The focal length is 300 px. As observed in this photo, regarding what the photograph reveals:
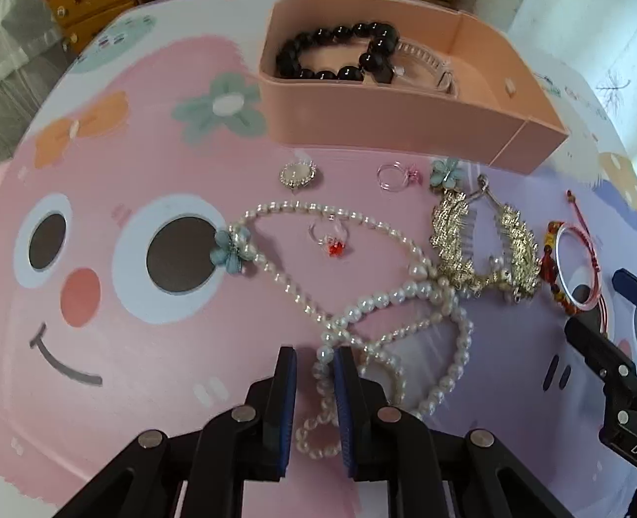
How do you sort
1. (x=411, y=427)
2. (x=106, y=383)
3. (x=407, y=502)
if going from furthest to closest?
(x=106, y=383), (x=411, y=427), (x=407, y=502)

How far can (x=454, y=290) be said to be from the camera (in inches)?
5.38

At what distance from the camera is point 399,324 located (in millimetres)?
133

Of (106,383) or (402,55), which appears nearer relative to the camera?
(106,383)

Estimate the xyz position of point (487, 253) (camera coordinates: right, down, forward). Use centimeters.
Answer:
(9.1, -0.4, 14.7)

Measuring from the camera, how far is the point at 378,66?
15.0 cm

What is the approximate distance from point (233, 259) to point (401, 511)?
0.390 ft

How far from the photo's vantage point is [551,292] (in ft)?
0.456

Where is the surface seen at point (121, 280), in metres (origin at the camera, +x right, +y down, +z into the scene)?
(-0.103, 0.010, 0.135)

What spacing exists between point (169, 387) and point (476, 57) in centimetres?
31.5

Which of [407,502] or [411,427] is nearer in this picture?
[407,502]

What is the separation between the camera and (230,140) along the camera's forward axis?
164 mm

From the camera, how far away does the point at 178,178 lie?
0.508 feet

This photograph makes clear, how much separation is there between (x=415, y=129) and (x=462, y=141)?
1.20 inches

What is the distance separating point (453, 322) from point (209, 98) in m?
0.201

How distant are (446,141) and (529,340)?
0.390 ft

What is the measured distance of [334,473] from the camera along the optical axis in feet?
0.361

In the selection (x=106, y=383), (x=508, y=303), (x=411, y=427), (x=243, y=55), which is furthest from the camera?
(x=243, y=55)

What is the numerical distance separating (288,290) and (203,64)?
7.55 inches

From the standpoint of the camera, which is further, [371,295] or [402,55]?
[402,55]

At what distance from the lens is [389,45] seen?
0.151m

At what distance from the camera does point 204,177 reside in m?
0.155

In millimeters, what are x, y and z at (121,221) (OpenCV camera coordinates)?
(-111, -23, 145)
